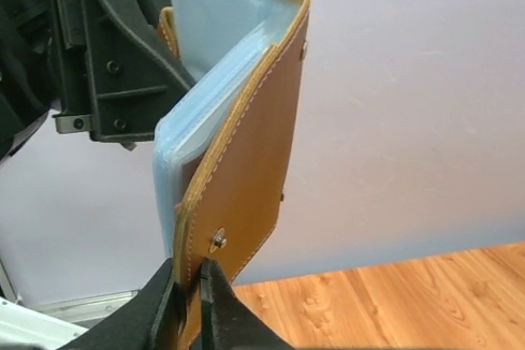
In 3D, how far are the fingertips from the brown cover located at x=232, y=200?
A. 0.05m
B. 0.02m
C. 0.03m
C. 0.03m
